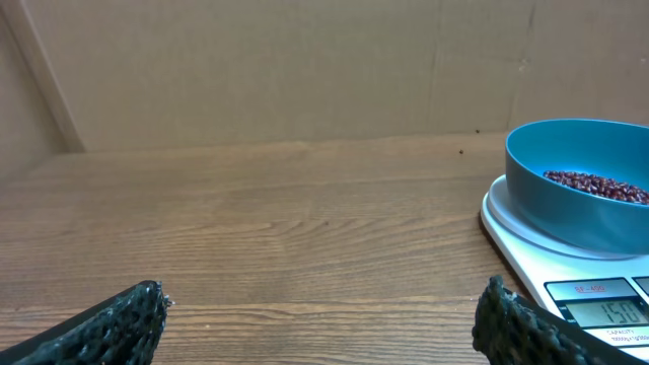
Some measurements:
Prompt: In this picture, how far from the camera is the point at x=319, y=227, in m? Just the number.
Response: 0.393

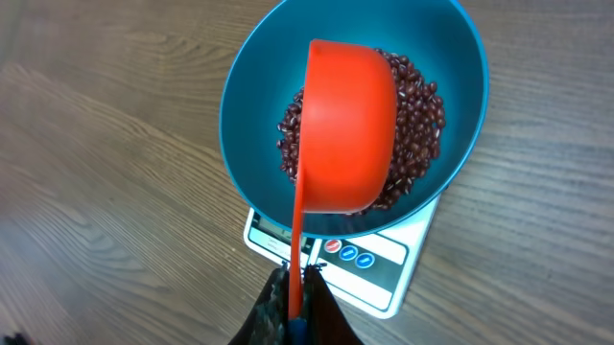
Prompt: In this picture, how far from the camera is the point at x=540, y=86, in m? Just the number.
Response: 0.230

